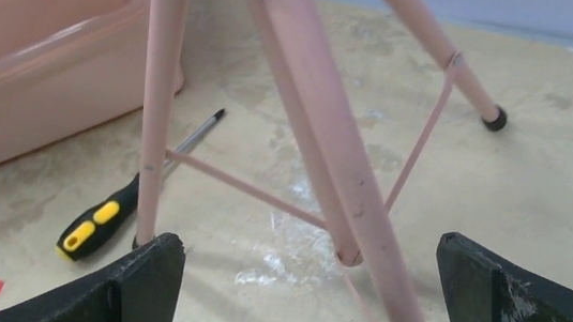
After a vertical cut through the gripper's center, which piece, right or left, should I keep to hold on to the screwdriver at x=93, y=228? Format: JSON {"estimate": "left"}
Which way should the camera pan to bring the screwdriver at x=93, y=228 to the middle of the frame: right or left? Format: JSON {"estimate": "left"}
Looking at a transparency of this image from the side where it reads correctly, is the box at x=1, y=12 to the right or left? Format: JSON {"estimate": "left"}
